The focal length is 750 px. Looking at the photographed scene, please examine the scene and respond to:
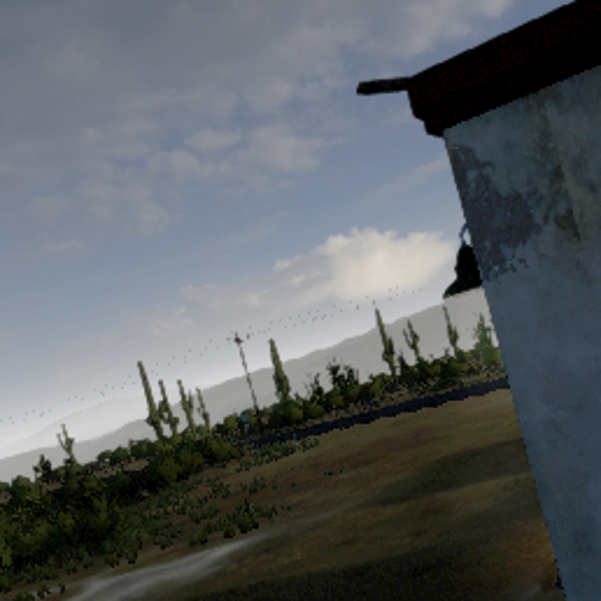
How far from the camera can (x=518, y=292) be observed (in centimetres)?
337

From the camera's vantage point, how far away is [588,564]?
323 centimetres

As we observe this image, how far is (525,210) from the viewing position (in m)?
3.33

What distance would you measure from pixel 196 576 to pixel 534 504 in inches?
307

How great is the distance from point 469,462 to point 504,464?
2069mm

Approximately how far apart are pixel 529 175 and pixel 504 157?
151 millimetres

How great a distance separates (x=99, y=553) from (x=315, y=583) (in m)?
14.4

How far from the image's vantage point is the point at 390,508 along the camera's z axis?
54.9 feet

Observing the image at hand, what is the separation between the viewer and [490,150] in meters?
3.41

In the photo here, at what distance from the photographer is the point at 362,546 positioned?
14.2 metres

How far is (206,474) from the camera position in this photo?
126ft

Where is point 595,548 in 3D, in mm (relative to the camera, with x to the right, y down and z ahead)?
(1368, 1150, 3212)

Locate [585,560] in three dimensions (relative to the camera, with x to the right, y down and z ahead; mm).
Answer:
(1336, 1214, 3240)

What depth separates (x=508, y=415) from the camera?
26.6m

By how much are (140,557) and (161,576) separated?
4.04 meters

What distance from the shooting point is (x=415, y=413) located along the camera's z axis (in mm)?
37722

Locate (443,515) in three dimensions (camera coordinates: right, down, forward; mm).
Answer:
(2913, 4363, 14515)
